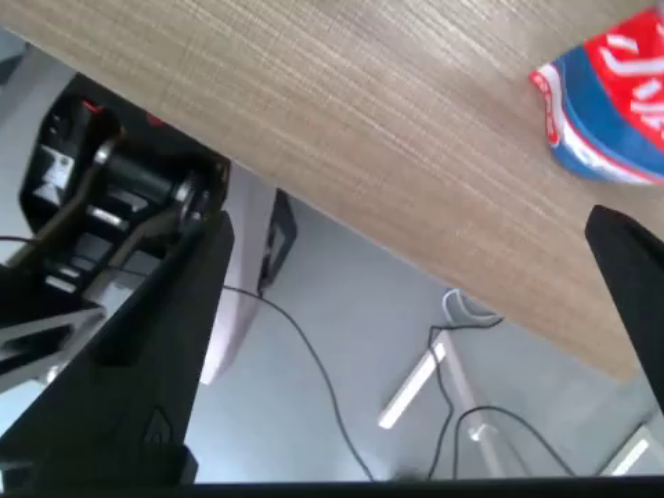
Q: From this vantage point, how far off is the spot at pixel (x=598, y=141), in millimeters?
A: about 229 millimeters
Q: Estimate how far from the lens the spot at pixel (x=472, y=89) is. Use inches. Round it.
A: about 11 inches
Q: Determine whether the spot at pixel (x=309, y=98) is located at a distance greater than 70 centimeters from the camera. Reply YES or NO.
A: NO
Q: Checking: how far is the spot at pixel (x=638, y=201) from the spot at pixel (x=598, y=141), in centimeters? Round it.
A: about 10 centimeters
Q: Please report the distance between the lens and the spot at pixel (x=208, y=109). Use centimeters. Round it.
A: about 29 centimeters
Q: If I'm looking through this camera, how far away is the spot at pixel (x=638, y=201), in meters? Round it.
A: about 0.29 meters
